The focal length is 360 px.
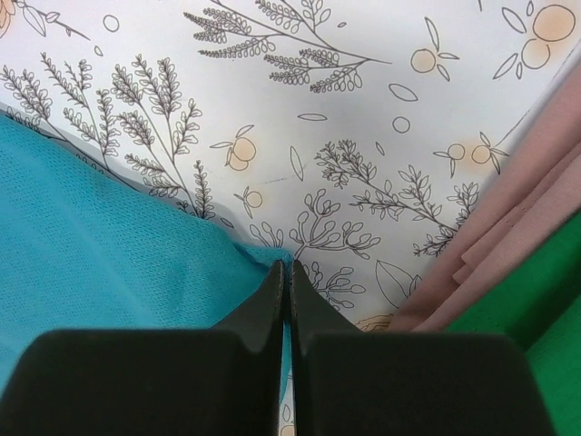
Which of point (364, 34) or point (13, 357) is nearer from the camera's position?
point (364, 34)

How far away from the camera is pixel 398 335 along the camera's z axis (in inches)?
1.32

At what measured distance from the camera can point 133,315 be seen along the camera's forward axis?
6.50 inches

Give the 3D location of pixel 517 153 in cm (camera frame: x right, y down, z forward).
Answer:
(8.1, -2.5, 12.6)

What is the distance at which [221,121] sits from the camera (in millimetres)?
140

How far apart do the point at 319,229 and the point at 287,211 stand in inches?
0.59

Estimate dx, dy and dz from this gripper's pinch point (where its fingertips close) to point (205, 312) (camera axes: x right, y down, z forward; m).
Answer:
(-0.036, 0.020, 0.006)

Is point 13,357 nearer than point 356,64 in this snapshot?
No

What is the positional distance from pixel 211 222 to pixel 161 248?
0.02m

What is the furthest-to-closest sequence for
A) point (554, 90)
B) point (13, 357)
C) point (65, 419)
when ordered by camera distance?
point (13, 357), point (554, 90), point (65, 419)

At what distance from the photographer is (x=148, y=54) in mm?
137

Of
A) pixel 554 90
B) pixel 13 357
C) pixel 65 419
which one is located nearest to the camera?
pixel 65 419

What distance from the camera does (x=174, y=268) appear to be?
15.1 cm

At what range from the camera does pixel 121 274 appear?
15.6cm

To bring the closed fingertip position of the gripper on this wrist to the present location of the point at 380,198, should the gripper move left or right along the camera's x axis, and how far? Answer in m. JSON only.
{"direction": "right", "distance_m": 0.037}

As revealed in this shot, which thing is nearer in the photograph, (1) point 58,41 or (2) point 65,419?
(2) point 65,419

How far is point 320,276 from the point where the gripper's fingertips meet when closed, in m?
0.01

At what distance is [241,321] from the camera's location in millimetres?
84

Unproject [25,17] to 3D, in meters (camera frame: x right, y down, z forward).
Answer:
(-0.104, -0.080, 0.139)

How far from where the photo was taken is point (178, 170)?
0.485 ft

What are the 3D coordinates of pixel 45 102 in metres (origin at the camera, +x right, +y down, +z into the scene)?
(-0.102, -0.050, 0.147)

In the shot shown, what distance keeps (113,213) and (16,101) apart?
63mm

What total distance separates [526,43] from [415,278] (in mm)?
93

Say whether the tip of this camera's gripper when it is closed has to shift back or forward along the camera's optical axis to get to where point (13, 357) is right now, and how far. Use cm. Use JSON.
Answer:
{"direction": "forward", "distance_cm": 3.5}

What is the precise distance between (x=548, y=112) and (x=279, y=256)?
0.11 meters

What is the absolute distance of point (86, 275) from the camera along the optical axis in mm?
165

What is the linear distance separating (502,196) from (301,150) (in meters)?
0.07
